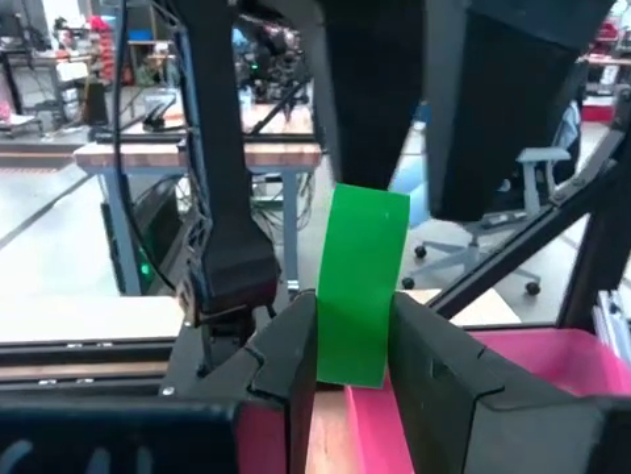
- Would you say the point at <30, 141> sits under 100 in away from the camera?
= no
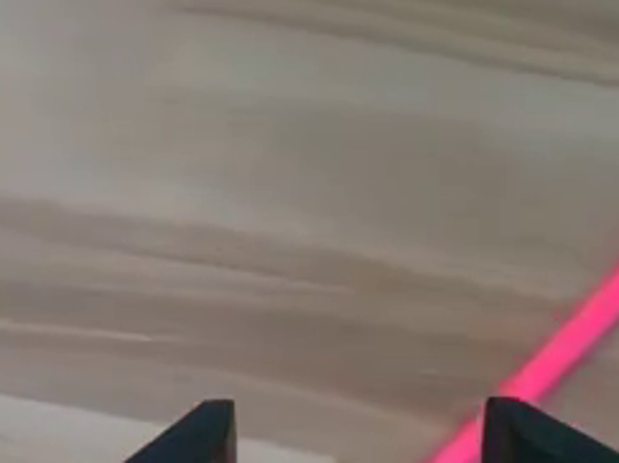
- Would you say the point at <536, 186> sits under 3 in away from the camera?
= no
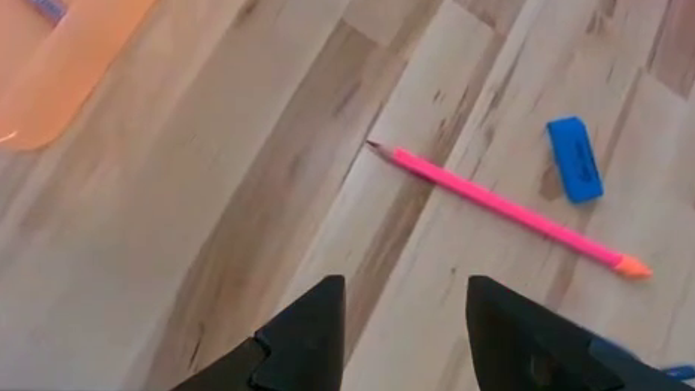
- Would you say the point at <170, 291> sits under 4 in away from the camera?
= no
